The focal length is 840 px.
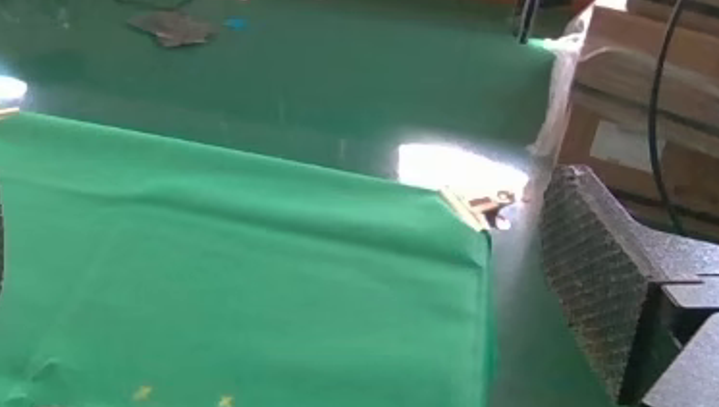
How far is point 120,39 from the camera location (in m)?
2.801

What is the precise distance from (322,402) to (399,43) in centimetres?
242.4

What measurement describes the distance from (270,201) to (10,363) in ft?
1.004

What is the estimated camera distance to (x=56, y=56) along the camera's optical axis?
2665 millimetres

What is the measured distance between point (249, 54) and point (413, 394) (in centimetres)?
223.6

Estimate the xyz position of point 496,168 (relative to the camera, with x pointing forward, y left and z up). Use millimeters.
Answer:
(2392, -364, 99)

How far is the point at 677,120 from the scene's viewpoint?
1992 mm

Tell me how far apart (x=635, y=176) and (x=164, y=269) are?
1.591 meters

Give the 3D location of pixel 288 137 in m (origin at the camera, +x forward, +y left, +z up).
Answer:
(2.399, 0.209, 0.189)

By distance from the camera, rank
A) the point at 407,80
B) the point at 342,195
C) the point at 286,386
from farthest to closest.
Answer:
the point at 407,80 > the point at 342,195 > the point at 286,386

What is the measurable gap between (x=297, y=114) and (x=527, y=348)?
1.005 metres

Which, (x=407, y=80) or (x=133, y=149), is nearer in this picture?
(x=133, y=149)

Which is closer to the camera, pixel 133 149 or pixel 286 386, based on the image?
pixel 286 386

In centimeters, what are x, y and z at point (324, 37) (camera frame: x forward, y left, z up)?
(294.2, 12.8, 58.4)

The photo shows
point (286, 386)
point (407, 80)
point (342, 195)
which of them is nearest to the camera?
point (286, 386)

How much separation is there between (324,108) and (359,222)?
1.749 meters

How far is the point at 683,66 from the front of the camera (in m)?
1.923

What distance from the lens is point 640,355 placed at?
0.435ft

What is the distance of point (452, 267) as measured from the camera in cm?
80.1

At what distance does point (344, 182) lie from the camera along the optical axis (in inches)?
34.79

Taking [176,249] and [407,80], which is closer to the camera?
[176,249]

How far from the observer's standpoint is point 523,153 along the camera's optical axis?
2.466m

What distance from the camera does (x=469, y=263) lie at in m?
0.811
